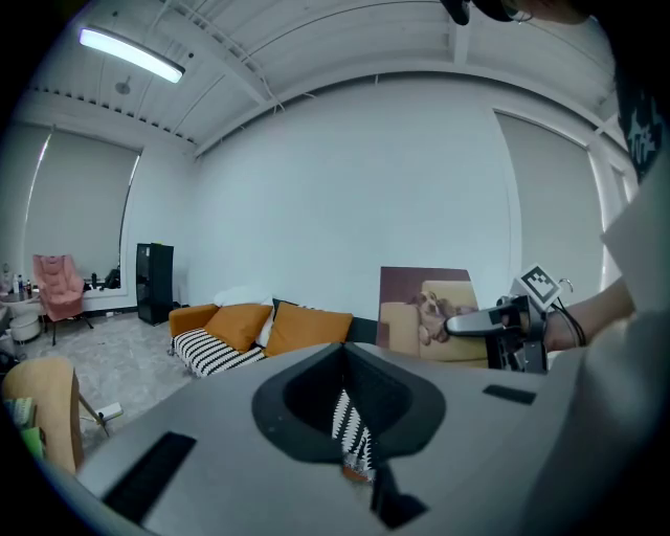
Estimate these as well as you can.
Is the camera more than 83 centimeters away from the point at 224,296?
Yep.
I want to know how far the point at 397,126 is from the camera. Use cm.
91.1 centimeters.
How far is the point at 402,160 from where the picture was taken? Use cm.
90.9 centimeters.
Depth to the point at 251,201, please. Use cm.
136.0 centimeters.
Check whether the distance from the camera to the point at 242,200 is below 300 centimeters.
Yep.
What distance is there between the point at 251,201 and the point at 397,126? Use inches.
55.8 inches.
